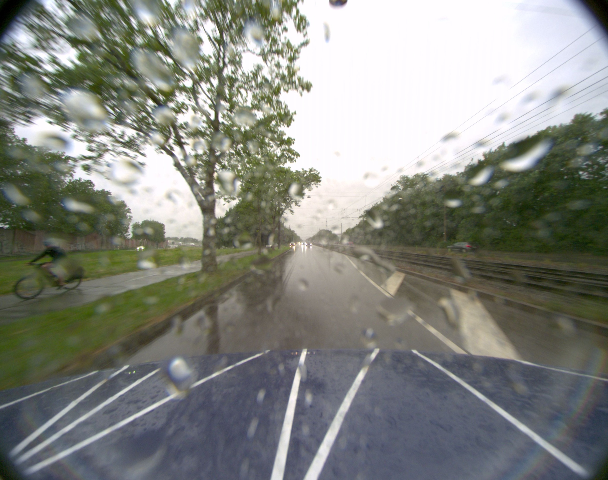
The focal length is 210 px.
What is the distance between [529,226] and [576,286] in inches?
988

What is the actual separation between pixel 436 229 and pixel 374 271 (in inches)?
1517

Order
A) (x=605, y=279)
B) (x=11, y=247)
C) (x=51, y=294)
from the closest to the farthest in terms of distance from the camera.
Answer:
1. (x=51, y=294)
2. (x=605, y=279)
3. (x=11, y=247)

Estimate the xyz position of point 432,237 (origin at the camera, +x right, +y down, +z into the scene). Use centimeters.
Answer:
(2579, -98, 4337)

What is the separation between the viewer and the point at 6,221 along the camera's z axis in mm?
29205

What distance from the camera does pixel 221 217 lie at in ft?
249

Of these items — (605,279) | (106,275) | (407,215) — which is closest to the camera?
(605,279)

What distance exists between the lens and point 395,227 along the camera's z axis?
197 feet

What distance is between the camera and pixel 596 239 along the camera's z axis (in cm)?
1971

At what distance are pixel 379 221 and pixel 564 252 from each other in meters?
48.2

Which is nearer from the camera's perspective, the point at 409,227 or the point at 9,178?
the point at 9,178

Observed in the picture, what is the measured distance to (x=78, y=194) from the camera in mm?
43511

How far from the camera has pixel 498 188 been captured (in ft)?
97.6

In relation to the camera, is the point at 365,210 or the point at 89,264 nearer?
the point at 89,264

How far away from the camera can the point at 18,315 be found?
550 centimetres

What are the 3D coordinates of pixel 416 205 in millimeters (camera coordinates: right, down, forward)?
(25183, -8329, 48463)

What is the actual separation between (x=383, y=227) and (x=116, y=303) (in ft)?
230

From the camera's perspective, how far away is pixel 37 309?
6.00 meters

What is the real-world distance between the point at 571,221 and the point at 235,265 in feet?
108

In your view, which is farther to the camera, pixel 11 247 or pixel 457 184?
pixel 457 184

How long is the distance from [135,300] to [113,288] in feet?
9.62

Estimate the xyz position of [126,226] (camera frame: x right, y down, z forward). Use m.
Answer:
(-60.70, -5.31, 72.38)

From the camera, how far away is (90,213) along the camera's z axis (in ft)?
157
